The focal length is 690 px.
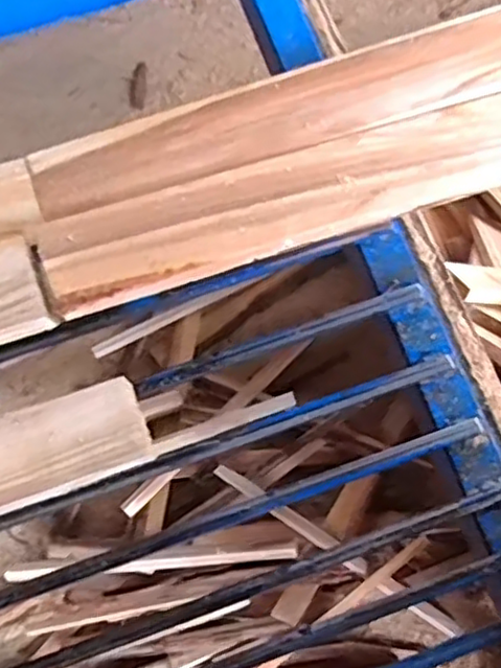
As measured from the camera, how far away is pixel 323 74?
2.020 feet

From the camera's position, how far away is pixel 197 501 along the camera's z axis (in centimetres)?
126.2

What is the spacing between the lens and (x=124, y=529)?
4.211 feet

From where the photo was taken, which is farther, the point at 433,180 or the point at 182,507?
the point at 182,507

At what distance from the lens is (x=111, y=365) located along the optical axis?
1.486m

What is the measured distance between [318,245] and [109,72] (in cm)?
141.0

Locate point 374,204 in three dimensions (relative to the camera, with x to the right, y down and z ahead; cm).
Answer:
(10.3, -10.2, 57.0)

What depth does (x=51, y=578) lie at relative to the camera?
498 mm

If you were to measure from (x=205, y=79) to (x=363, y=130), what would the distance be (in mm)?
1228

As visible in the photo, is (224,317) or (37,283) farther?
(224,317)

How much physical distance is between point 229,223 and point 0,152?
137.9 cm

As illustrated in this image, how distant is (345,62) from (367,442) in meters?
0.840

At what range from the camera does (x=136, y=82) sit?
1.736 meters

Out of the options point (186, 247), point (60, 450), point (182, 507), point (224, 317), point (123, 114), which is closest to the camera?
point (60, 450)

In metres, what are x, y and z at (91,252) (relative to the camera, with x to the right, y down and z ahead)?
(-0.114, -0.057, 0.557)

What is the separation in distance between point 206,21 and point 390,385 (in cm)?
147.2

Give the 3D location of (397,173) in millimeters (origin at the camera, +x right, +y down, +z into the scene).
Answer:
(123, -129, 577)

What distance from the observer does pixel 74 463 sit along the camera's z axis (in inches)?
19.90

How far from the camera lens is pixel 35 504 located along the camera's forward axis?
0.513m

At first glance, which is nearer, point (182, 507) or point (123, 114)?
point (182, 507)

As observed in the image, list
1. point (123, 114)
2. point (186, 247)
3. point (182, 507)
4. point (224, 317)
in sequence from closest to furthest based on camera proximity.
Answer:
point (186, 247) → point (182, 507) → point (224, 317) → point (123, 114)

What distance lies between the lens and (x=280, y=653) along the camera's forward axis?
4.011 ft

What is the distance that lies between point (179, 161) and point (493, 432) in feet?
1.092
